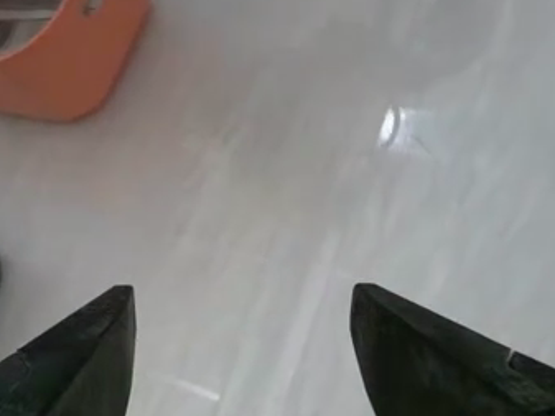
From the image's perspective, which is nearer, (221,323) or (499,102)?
(221,323)

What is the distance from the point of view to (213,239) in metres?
0.28

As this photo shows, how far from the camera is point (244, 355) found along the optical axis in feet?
0.81

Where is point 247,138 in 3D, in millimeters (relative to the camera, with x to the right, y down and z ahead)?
(-17, -38, 299)

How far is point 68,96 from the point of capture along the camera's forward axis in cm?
30.0

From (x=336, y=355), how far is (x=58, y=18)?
0.21m

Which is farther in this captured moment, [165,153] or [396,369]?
[165,153]

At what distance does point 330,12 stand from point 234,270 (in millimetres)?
167

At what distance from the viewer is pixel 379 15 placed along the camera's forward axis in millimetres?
318

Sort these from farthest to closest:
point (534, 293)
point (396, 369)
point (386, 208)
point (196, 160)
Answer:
point (196, 160)
point (386, 208)
point (534, 293)
point (396, 369)

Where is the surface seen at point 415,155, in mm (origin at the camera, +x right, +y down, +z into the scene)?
(67, -26, 277)

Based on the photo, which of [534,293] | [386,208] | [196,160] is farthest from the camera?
[196,160]

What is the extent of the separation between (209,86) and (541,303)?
0.20 meters

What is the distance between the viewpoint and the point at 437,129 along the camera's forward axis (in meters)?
0.28

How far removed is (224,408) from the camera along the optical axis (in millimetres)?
239

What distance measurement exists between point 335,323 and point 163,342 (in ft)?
0.27

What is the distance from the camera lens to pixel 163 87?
32.7cm

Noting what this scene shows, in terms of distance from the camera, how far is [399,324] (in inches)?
3.51

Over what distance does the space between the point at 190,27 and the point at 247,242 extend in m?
0.16

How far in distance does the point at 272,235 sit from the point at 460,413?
20.0 cm

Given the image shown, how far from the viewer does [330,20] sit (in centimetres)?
32.4

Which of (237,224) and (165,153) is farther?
(165,153)

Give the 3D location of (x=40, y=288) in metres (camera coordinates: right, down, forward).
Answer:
(-0.132, 0.045, 0.282)
